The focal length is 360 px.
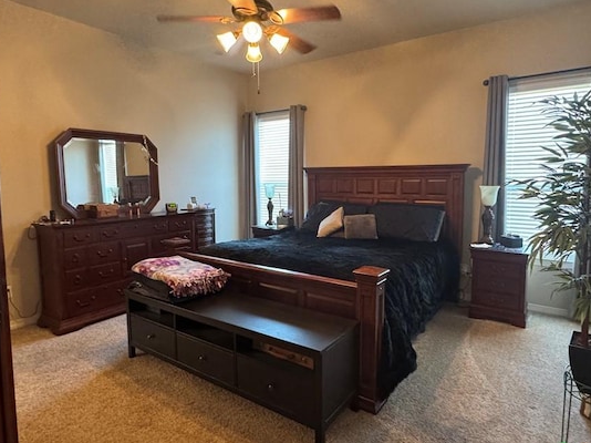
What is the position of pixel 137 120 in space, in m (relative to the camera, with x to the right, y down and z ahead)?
(-1.90, -1.23, 4.39)

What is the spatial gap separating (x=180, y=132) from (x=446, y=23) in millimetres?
3440

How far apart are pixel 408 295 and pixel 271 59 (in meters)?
3.76

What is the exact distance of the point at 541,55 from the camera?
138 inches

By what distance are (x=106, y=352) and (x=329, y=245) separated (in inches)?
83.1

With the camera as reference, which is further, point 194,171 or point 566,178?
point 194,171

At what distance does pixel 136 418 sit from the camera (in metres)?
2.23

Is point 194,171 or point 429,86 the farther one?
point 194,171

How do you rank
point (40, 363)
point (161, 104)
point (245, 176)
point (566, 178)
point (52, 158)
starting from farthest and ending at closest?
point (245, 176), point (161, 104), point (52, 158), point (40, 363), point (566, 178)

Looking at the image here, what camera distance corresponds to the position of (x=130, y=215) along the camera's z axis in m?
4.13

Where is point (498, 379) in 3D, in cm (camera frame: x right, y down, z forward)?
(141, 109, 254)

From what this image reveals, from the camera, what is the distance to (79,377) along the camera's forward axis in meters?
2.68

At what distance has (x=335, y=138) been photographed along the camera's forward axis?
4.93 metres

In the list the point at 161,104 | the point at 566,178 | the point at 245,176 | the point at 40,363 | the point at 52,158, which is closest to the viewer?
the point at 566,178

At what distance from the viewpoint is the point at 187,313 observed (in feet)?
8.00

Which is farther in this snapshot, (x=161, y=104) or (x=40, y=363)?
(x=161, y=104)

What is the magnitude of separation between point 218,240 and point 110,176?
189 cm

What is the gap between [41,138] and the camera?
11.8 feet

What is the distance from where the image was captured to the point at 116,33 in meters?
4.06

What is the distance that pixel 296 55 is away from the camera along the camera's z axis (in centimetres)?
480

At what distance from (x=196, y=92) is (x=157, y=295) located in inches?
131

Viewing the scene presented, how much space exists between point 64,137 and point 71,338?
1.95 metres

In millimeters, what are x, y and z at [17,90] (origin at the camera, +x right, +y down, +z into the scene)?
(-2583, -1222, 3398)
